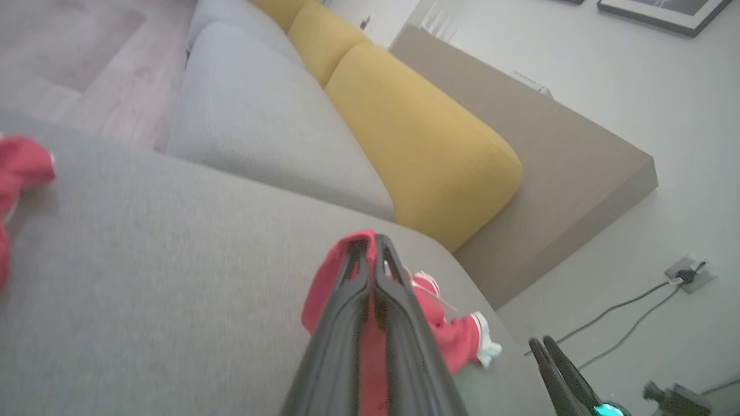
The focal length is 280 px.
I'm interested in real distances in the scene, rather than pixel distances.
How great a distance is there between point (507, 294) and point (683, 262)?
521mm

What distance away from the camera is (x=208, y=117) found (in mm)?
577

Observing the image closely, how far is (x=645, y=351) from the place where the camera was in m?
0.82

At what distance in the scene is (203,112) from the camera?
0.59m

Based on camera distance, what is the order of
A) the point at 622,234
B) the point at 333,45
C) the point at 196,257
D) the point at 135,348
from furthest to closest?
the point at 333,45
the point at 622,234
the point at 196,257
the point at 135,348

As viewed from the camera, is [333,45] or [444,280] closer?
[444,280]

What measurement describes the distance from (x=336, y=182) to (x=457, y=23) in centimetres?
166.1

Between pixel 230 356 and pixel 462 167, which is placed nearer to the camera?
pixel 230 356

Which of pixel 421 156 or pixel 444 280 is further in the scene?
pixel 421 156

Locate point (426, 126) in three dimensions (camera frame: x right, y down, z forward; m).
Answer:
(0.185, -0.310, 0.928)

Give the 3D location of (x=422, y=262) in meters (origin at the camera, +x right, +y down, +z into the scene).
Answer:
(0.111, 0.088, 0.597)

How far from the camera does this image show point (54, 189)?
0.773 ft

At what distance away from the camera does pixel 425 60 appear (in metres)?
1.49

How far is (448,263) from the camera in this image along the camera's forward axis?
704mm

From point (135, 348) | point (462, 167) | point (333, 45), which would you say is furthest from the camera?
point (333, 45)

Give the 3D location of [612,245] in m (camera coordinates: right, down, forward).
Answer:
(0.834, 0.086, 0.947)

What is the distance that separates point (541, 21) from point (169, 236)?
1.77 m

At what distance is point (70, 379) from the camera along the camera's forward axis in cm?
16.2

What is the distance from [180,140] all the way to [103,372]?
1.718 feet

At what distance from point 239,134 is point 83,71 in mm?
895

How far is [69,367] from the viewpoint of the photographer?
0.17 m

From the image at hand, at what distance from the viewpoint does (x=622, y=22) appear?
1.07 m

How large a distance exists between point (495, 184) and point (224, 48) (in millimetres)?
992
